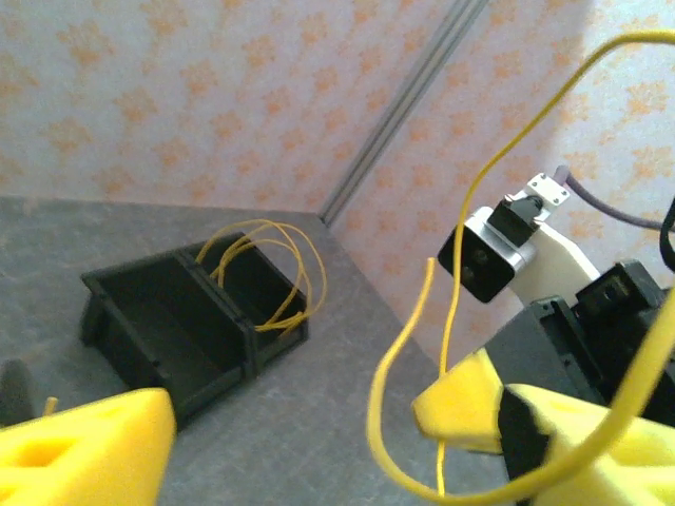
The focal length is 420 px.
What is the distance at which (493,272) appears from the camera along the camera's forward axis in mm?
221

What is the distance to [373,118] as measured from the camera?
858 millimetres

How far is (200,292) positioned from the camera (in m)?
0.496

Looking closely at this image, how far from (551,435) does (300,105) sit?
71.6 cm

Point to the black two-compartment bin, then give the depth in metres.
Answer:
[158, 316], 0.520 metres

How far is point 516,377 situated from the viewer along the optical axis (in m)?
0.163

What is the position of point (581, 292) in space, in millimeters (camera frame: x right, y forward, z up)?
(117, 193, -18)

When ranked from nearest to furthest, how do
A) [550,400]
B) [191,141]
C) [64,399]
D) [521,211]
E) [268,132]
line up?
[550,400] → [521,211] → [64,399] → [191,141] → [268,132]

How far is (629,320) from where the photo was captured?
0.534ft

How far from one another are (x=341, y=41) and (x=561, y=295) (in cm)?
59.9

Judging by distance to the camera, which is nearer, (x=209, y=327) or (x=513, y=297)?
(x=209, y=327)

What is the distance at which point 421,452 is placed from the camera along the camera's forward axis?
590 mm

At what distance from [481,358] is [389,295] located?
744mm

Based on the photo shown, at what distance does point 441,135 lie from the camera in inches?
31.91

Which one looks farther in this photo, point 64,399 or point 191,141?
point 191,141

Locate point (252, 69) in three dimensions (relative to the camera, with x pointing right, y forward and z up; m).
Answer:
(-0.119, 0.618, 0.277)

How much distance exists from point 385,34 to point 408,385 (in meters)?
0.599

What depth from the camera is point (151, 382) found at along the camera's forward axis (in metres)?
0.394
